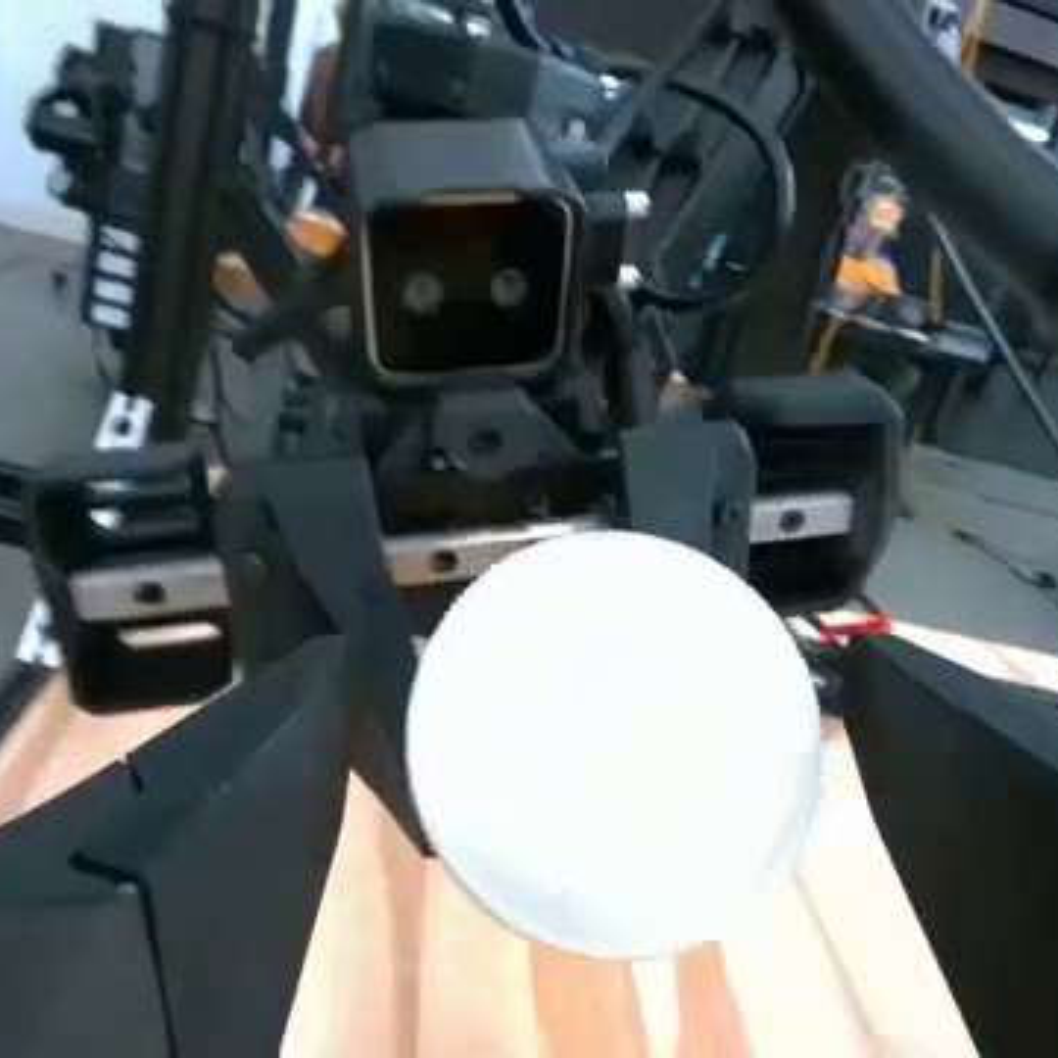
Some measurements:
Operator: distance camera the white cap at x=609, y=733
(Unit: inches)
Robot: around 4 in
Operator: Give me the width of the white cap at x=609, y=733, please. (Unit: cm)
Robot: around 4 cm
